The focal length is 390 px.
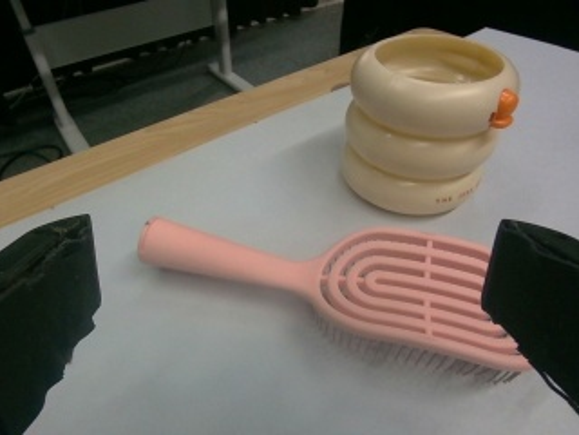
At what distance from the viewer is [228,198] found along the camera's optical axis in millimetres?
306

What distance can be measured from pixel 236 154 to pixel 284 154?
0.142ft

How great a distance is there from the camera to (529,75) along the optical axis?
1.524 ft

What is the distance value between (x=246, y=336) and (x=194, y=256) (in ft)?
0.18

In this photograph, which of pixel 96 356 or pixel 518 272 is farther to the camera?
pixel 96 356

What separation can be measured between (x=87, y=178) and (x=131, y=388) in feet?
0.74

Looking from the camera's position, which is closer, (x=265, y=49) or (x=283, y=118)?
(x=283, y=118)

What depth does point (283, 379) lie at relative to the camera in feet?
0.67

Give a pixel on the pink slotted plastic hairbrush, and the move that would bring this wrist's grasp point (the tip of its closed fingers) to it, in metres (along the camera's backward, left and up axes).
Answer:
[375,287], offset (-0.097, -0.045, -0.029)

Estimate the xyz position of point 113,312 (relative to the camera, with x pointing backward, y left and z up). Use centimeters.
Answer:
(-22.8, 10.7, -5.8)

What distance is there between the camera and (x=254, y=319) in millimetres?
229

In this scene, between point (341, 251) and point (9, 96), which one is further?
point (9, 96)

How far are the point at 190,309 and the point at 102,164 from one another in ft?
0.70

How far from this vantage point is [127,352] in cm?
21.1

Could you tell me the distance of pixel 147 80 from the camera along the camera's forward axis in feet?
6.04

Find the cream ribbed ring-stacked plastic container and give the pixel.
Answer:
[424, 124]

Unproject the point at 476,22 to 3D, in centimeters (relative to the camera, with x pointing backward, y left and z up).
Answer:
(-94.4, -42.9, 44.9)

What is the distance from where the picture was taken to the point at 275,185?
0.32 meters

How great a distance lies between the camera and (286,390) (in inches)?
7.90
